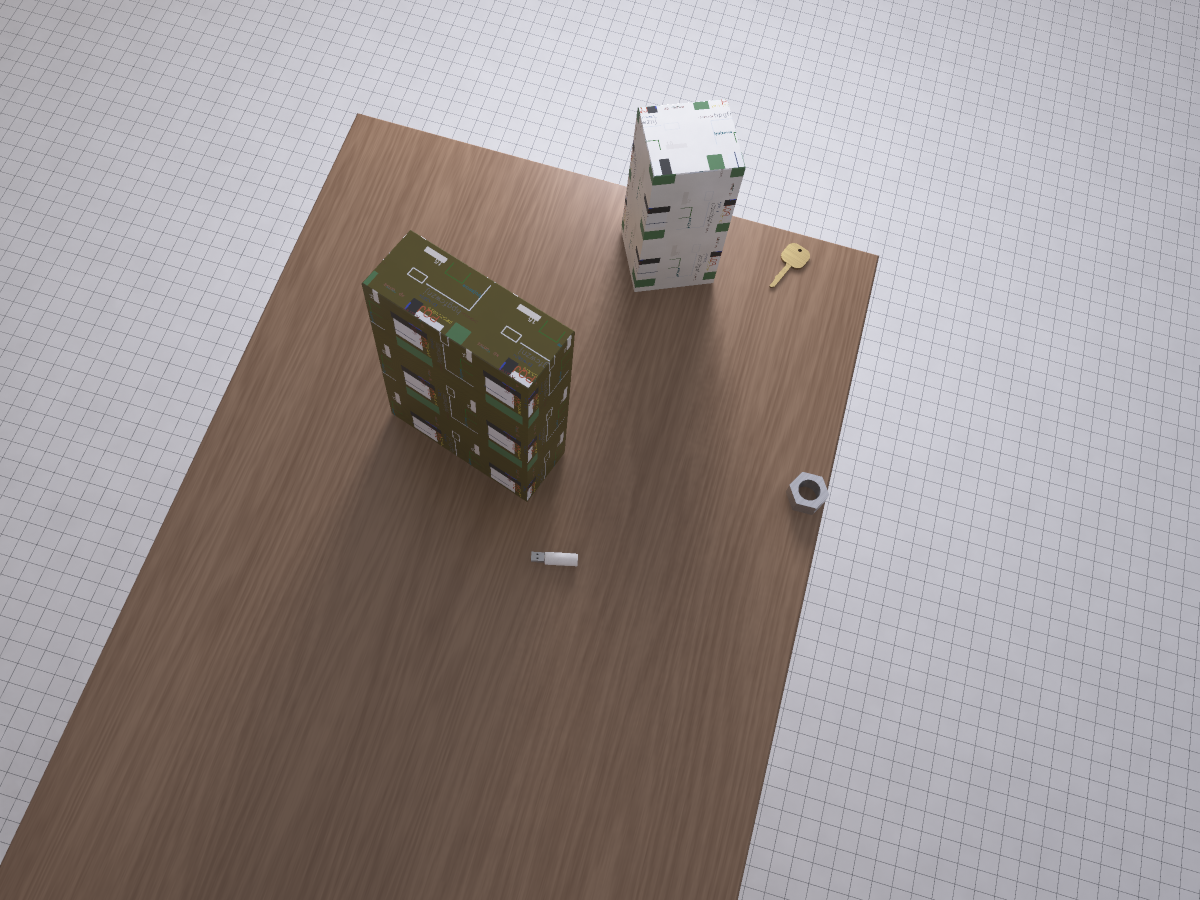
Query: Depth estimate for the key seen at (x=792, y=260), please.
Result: 116.7 cm.
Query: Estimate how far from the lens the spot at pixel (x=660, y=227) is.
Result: That's 104.7 cm.
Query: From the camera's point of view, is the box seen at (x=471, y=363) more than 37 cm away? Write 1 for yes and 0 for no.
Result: 1
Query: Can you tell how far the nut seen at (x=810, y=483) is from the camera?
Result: The depth is 106.2 cm.
